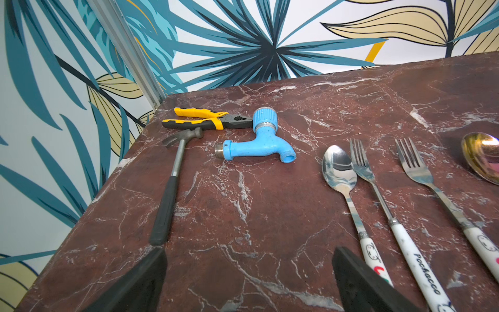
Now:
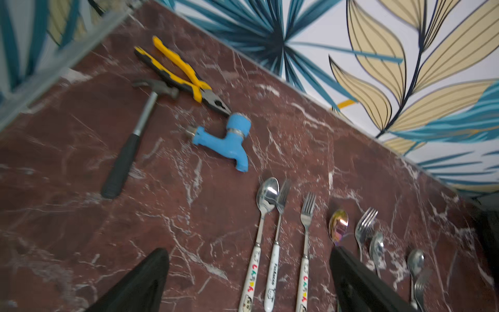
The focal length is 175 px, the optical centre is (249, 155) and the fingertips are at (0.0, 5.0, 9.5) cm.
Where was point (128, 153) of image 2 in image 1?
[169, 194]
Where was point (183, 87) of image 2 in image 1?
[204, 124]
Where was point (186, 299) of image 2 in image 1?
out of view
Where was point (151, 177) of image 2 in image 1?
[196, 209]
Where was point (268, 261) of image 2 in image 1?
[399, 256]
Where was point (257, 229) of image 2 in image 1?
[350, 217]
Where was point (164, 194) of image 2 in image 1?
[213, 220]
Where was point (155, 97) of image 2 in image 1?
[183, 142]
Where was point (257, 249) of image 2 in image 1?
[366, 242]
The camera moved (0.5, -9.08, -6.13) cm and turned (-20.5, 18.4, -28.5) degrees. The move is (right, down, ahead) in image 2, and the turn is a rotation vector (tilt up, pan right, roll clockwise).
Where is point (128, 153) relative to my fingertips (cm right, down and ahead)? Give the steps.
Same point in image 1: (169, 194)
Lens distortion: small
Without the rotation = (169, 194) rotated by (20.5, -18.4, 28.5) degrees = (89, 62)
Parallax in y = 62 - 153 = -91 px
Pixels from centre = 62 - 155 = -93 px
Depth = (focal length * move down - pixels from centre * move ahead) / parallax = (175 * (-9.08) - (-93) * (-6.13)) / (-91) = (-1589 - 570.09) / (-91) = -2159.09 / (-91) = 23.7 cm
Right of the camera = (x - centre x) * depth / focal length = (128 - 249) * 23.7 / 175 = -16.4 cm
Down from the camera = (y - centre y) * depth / focal length = (153 - 155) * 23.7 / 175 = -0.3 cm
Offset = (right, down, depth) - fingertips = (-16.4, -0.3, 23.7) - (0.0, 5.0, 9.5) = (-16.4, -5.3, 14.2) cm
Would closing now pinch that exact spot? no
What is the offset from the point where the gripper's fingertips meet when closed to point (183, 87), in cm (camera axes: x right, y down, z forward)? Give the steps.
Same point in image 1: (204, 124)
Lens distortion: small
Without the rotation = (204, 124) rotated by (20.5, -18.4, 28.5) degrees = (171, 1)
Parallax in y = 1 - 87 = -86 px
Pixels from centre = 1 - 155 = -154 px
Depth = (focal length * move down - pixels from centre * move ahead) / parallax = (175 * (-9.08) - (-154) * (-6.13)) / (-86) = (-1589 - 944.02) / (-86) = -2533.02 / (-86) = 29.5 cm
Right of the camera ≈ -11.0 cm
Down from the camera ≈ -10.6 cm
Offset = (right, down, depth) - fingertips = (-11.0, -10.6, 29.5) - (0.0, 5.0, 9.5) = (-11.0, -15.6, 20.0) cm
Would closing now pinch that exact spot? no
